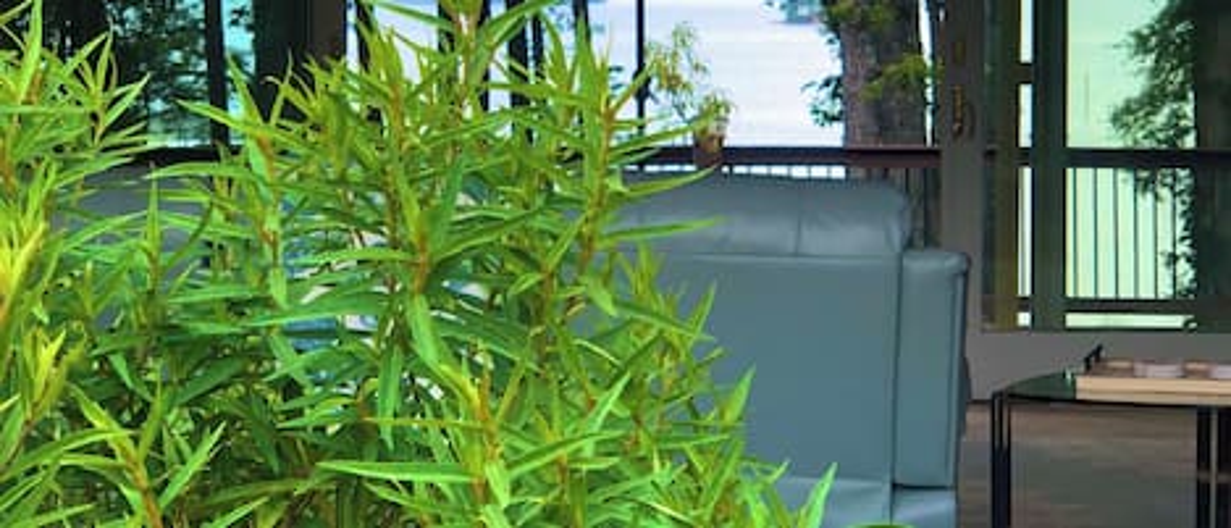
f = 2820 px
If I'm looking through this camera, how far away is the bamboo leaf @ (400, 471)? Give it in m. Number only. 2.80
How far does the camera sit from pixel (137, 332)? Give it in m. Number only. 2.93
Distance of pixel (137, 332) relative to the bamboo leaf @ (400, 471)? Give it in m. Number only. 0.34
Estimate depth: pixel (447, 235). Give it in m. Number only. 2.86
